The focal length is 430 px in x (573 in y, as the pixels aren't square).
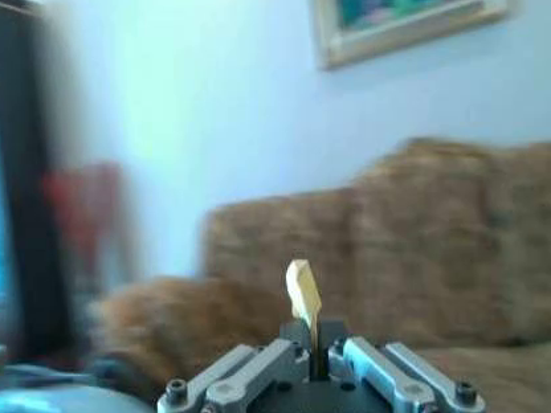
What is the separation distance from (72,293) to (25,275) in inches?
12.57

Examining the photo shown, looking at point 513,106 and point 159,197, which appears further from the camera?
point 159,197

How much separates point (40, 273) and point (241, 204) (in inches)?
54.47

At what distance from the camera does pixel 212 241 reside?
1975mm

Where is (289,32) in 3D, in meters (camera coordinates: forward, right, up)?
(2.066, 0.066, 0.634)

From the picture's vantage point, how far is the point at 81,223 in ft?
7.97

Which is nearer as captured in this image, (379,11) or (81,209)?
(379,11)

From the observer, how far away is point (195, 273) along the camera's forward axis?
235.8 cm

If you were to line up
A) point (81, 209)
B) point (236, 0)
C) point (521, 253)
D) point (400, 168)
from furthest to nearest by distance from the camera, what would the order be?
1. point (81, 209)
2. point (236, 0)
3. point (400, 168)
4. point (521, 253)

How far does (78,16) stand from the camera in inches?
101.19

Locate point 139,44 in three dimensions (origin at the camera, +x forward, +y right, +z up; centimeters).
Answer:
(240.8, -76.4, 68.5)

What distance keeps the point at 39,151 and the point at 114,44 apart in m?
0.69

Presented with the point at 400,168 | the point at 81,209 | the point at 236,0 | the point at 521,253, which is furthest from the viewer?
the point at 81,209

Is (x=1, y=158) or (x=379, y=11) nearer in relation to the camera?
(x=379, y=11)

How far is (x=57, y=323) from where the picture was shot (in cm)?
261.5

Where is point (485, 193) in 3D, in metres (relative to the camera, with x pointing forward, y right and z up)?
(1.553, 0.765, 0.035)

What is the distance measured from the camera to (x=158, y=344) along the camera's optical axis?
60.61 inches

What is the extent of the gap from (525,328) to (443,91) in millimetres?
794

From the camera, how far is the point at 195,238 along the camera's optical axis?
235.2 cm

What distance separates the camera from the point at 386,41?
1.90 meters

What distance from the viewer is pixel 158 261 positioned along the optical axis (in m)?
2.46

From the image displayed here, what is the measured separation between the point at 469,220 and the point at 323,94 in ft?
2.63

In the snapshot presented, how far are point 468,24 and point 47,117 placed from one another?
7.903ft
